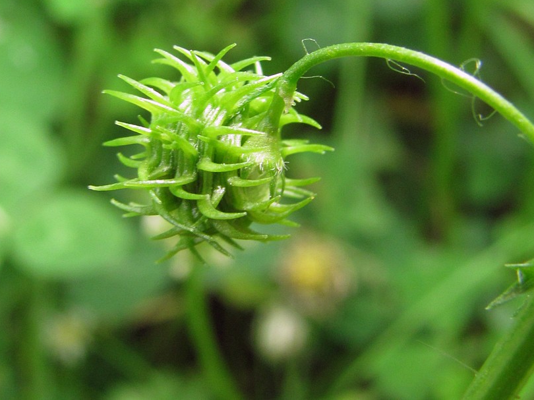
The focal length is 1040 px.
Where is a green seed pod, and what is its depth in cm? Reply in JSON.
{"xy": [212, 151], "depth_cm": 6.8}
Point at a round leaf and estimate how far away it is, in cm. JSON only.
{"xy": [71, 238], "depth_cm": 11.9}
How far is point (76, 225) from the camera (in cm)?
12.1
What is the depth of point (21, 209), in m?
0.121
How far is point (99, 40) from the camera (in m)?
0.134
